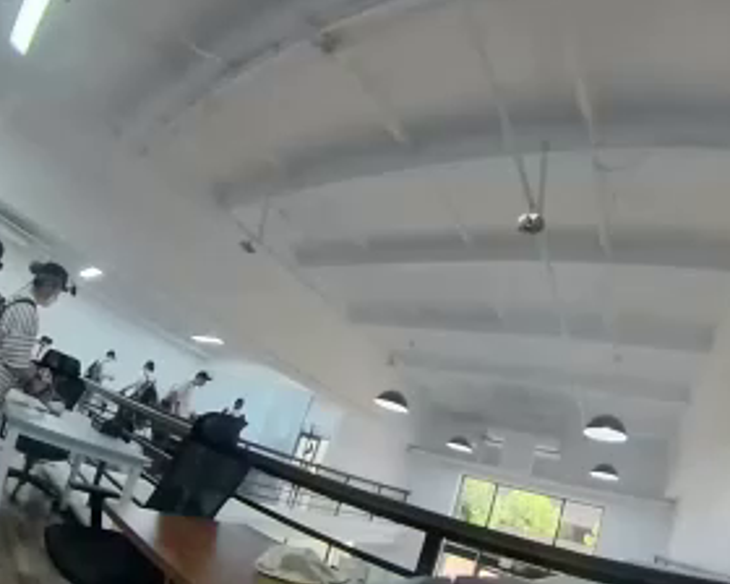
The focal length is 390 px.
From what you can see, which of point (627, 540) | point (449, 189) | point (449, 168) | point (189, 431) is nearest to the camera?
point (189, 431)

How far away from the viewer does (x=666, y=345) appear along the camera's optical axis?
3789mm

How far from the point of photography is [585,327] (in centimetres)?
440.9

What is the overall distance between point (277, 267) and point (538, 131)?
3993 millimetres

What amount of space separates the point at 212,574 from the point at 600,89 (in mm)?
3078

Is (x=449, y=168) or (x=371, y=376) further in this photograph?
(x=371, y=376)

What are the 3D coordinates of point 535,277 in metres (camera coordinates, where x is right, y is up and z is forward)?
(1.845, 0.212, 4.091)

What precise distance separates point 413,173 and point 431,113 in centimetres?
51.6

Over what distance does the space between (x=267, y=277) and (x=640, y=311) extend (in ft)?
15.831

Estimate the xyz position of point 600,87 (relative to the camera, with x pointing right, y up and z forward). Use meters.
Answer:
(1.415, 1.394, 2.200)

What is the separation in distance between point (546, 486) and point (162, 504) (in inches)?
216.91

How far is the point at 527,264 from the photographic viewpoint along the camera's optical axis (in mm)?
3892

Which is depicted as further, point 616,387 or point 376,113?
point 616,387

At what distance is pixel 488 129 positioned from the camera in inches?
112.65

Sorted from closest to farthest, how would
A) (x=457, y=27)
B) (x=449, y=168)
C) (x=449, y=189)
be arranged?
1. (x=457, y=27)
2. (x=449, y=168)
3. (x=449, y=189)

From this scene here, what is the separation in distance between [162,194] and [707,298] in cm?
609.8

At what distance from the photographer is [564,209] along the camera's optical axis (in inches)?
127.39

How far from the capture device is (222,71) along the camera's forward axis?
9.648 ft

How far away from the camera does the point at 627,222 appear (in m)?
3.023

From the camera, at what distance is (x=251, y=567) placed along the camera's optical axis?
905 millimetres

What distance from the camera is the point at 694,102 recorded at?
75.70 inches

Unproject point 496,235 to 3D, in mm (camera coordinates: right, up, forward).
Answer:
(1315, 608, 3927)

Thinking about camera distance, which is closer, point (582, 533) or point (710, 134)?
point (710, 134)
